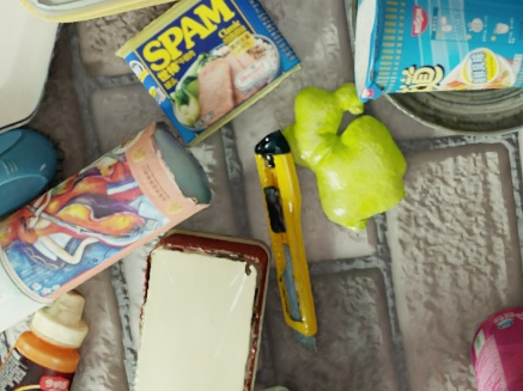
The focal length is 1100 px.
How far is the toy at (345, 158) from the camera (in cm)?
77.2
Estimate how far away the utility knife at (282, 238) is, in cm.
78.9
